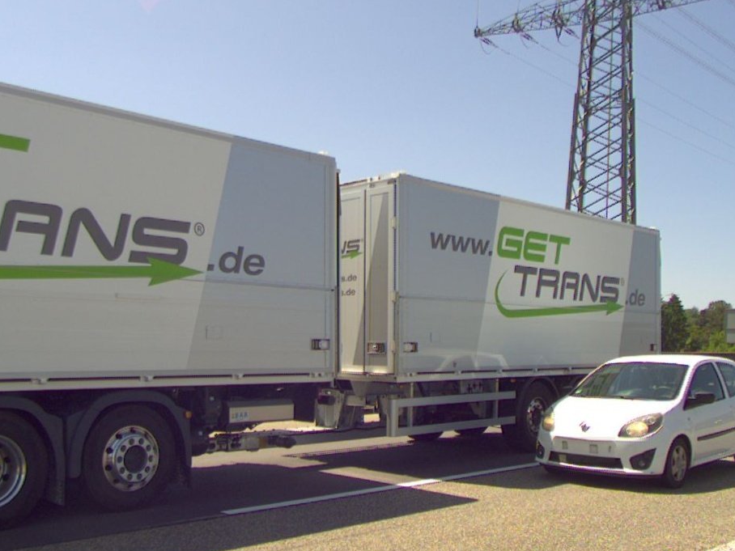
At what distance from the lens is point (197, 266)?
25.7 feet

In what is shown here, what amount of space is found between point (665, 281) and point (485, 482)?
25.2ft

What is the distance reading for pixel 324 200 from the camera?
30.0 ft

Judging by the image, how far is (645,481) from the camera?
31.1 ft

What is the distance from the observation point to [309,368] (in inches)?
346

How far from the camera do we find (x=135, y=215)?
7369mm

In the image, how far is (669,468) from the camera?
908 cm

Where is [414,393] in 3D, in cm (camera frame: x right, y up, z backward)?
(66, -164, -1154)

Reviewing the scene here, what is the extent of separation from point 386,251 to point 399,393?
2551 mm

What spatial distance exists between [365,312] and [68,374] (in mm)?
4438

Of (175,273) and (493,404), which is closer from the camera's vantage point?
(175,273)

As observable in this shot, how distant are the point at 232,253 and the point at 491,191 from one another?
4.56m

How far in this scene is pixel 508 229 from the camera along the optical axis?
38.9ft

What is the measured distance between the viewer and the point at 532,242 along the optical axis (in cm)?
1228

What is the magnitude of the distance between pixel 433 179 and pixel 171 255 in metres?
4.12

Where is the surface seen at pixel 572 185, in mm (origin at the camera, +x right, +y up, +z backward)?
(19642, 8172, -81307)

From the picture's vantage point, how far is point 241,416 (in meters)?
8.38

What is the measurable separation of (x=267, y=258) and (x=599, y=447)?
4279 mm

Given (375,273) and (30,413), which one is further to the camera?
(375,273)

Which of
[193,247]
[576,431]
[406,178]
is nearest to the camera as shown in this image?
[193,247]

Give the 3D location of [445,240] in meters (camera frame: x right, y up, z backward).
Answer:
(1.00, 0.42, -10.72)

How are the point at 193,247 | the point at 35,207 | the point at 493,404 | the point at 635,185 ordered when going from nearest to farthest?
the point at 35,207 → the point at 193,247 → the point at 493,404 → the point at 635,185
